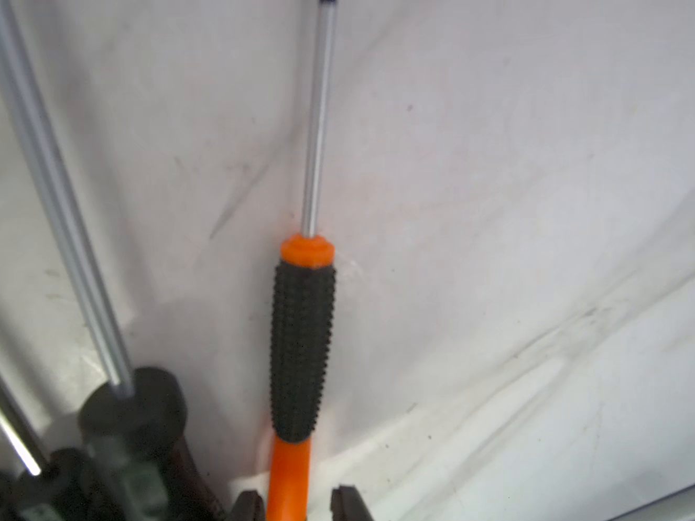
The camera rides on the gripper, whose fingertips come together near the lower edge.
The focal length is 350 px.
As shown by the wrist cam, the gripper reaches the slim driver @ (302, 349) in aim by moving up.
